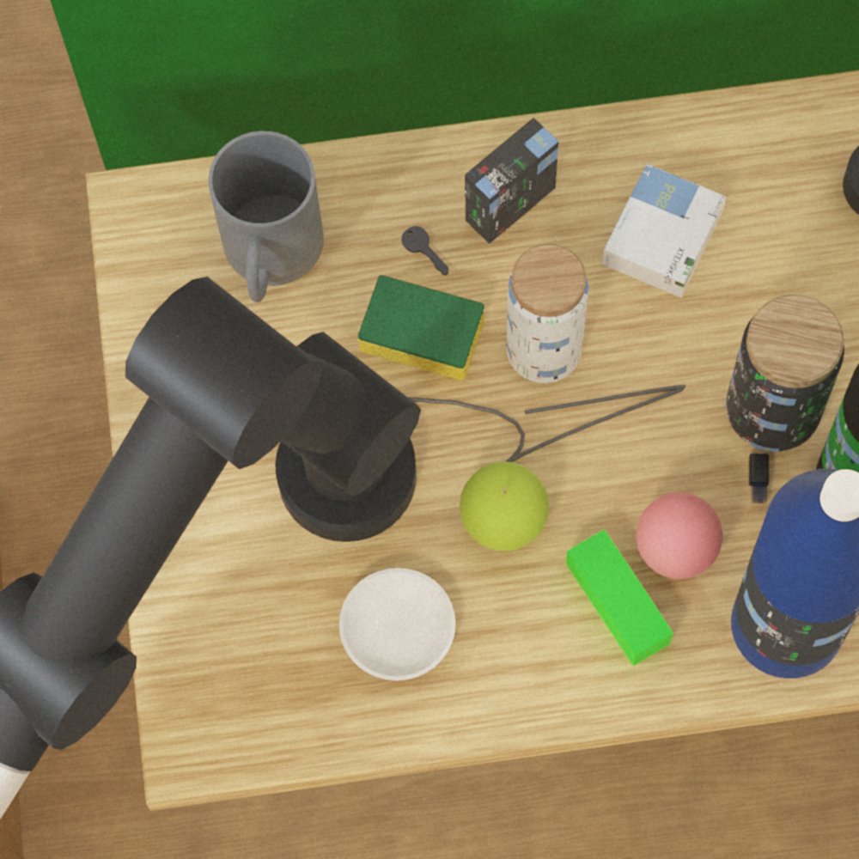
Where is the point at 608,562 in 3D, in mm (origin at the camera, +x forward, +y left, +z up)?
(1787, -138, -102)

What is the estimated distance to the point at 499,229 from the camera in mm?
1911

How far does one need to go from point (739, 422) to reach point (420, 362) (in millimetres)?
259

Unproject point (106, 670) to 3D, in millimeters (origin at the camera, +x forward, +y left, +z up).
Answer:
(1572, 219, -163)

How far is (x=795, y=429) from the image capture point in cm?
180.2

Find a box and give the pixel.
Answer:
(511,180)

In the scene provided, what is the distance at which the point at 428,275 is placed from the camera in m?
1.911

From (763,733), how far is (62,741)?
44.62 inches

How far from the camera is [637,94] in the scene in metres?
2.251

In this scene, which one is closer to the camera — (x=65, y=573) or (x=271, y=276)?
(x=65, y=573)

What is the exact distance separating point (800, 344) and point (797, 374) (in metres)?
0.024

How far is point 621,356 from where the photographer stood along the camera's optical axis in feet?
6.174

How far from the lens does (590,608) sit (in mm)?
1807

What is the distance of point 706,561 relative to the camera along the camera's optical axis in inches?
69.74

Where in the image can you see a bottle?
(801,576)

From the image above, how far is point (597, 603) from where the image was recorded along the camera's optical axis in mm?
1789

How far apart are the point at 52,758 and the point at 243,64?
85.7 cm

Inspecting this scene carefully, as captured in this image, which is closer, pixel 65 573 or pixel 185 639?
pixel 65 573

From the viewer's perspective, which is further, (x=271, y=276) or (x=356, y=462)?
(x=271, y=276)
